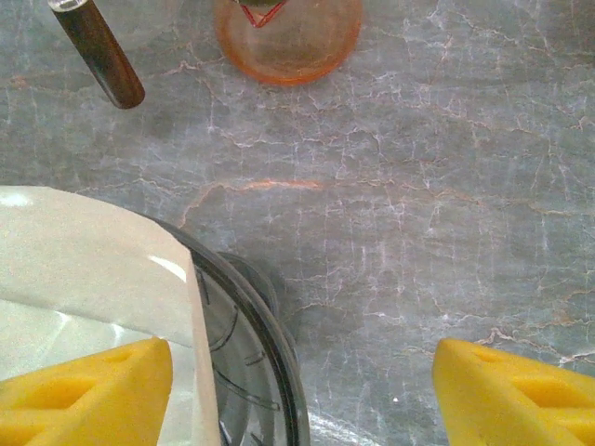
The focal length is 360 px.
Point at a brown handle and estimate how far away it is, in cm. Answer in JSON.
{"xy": [79, 18], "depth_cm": 18.3}
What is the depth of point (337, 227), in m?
0.252
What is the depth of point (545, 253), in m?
0.247
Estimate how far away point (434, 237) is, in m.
0.250
